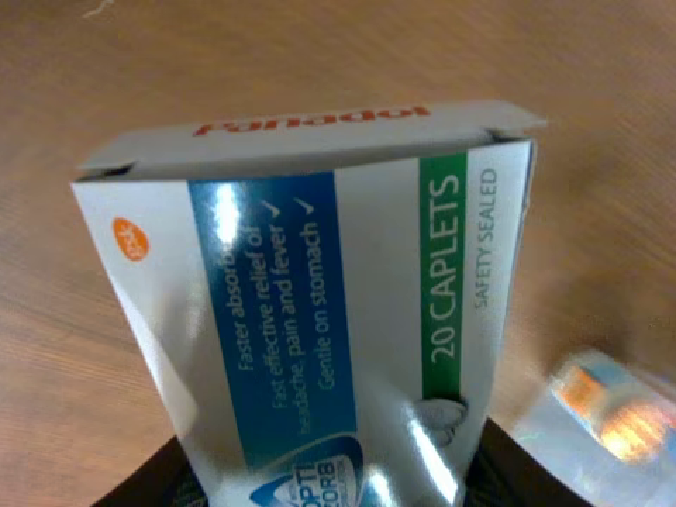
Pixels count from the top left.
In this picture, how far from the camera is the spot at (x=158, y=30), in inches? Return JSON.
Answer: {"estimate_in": 7.6}
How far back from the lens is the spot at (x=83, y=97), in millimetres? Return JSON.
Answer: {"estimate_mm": 196}
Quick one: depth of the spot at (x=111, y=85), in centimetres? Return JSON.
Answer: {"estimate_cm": 19.6}
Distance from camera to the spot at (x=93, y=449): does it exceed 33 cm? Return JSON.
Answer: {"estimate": false}
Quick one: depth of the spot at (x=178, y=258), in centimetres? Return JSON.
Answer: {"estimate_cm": 5.3}
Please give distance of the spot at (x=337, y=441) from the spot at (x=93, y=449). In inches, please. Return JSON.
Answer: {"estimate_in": 9.7}
